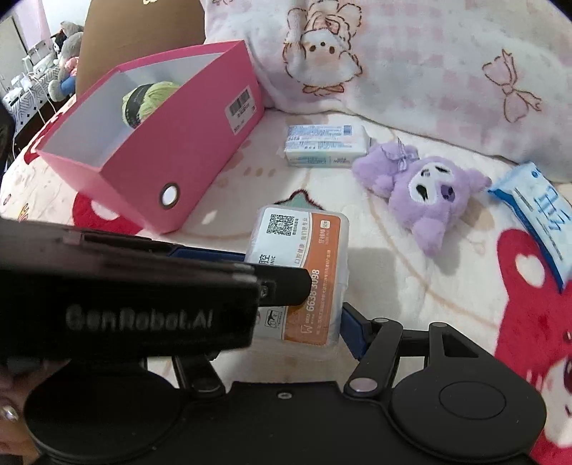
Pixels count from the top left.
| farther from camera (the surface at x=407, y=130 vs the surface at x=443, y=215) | the surface at x=407, y=130 |
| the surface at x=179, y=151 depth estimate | 21.6 centimeters |
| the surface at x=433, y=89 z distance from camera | 20.3 centimeters |
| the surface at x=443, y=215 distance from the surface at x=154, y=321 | 19.0 centimeters |
